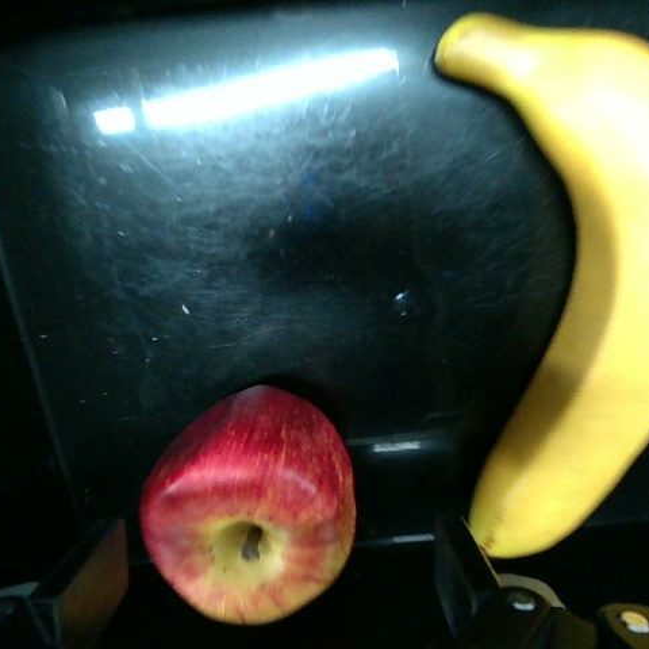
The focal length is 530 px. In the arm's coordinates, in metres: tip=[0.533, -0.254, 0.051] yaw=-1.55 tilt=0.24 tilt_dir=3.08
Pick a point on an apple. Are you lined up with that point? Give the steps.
Apple: at (248, 499)
Spot straight below the gripper: (283, 528)
Offset right in the picture ~ -0.010 m
Offset up in the picture ~ 0.017 m
Picture right, in the arm's axes = (cos(yaw), sin(yaw)) = (cos(-1.55), sin(-1.55)) = (0.021, -1.000)
Picture up, in the arm's axes = (-sin(yaw), cos(yaw)) = (1.000, 0.021)
Move = offset right * picture right + offset up * picture up = -0.010 * (0.021, -1.000) + 0.017 * (1.000, 0.021) = (0.017, 0.010) m
New position = tip + move = (0.533, -0.254) + (0.017, 0.010) = (0.550, -0.244) m
Length of the move = sqrt(0.017**2 + 0.010**2) = 0.01972 m
Lined up (within 0.02 m)? 0.01972 < 0.02, so yes
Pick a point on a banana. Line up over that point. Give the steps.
Banana: at (619, 122)
Spot straight below the gripper: (283, 528)
Offset right in the picture ~ 0.098 m
Offset up in the picture ~ 0.119 m
Picture right, in the arm's axes = (cos(yaw), sin(yaw)) = (cos(-1.55), sin(-1.55)) = (0.021, -1.000)
Picture up, in the arm's axes = (-sin(yaw), cos(yaw)) = (1.000, 0.021)
Move = offset right * picture right + offset up * picture up = 0.098 * (0.021, -1.000) + 0.119 * (1.000, 0.021) = (0.121, -0.096) m
New position = tip + move = (0.533, -0.254) + (0.121, -0.096) = (0.654, -0.350) m
Length of the move = sqrt(0.121**2 + (-0.096)**2) = 0.154 m
Lined up to begin with (within 0.02 m)? 0.154 >= 0.02, so no
